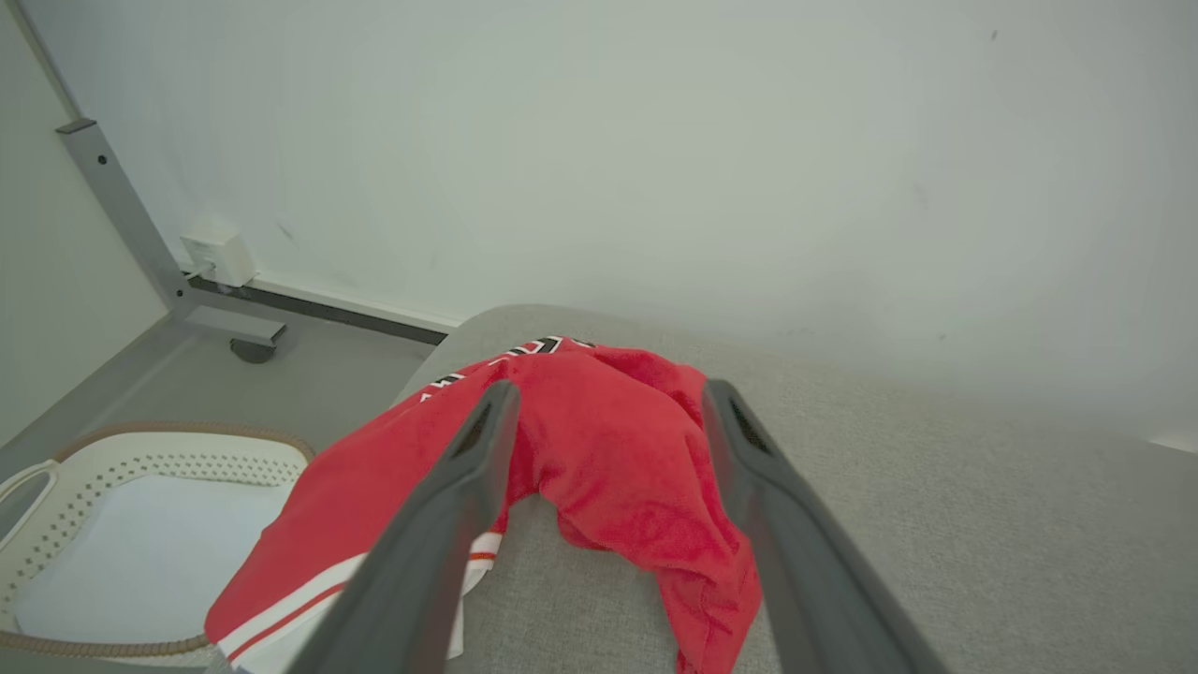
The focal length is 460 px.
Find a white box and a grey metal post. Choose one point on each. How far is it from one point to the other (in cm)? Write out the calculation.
White box: at (217, 257), depth ≈ 74.7 cm
Grey metal post: at (123, 215), depth ≈ 60.0 cm
Offset in the image plane ≈ 4.2 cm
Depth offset = 74.7 − 60.0 = 14.7 cm
Distance = √(offset in the image plane² + depth offset²) = √(4.2² + 14.7²) = 15.3 cm
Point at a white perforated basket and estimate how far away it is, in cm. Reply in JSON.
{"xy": [141, 463], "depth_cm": 51.6}
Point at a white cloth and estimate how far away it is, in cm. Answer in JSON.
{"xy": [123, 552], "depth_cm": 47.8}
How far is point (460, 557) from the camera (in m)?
0.071
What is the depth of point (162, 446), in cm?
51.1
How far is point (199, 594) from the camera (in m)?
0.459
